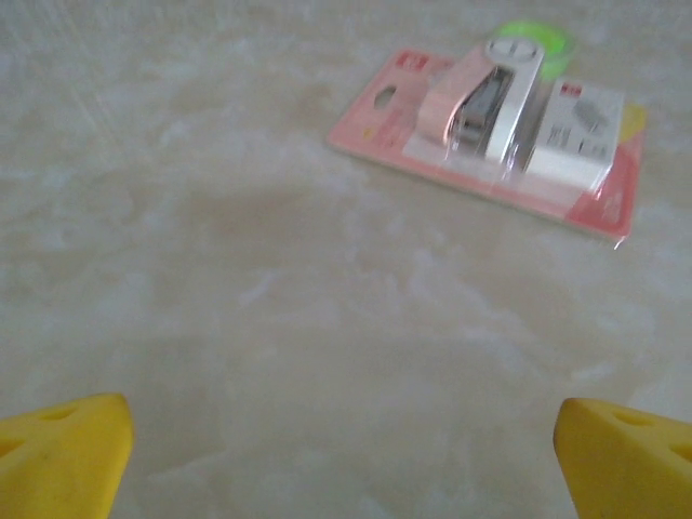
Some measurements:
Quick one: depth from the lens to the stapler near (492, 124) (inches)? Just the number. 8.1
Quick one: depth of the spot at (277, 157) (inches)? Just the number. 8.4
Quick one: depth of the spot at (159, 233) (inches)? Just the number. 7.4
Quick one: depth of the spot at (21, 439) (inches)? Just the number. 2.8
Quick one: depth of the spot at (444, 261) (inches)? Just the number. 6.9
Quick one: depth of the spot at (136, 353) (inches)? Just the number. 6.1
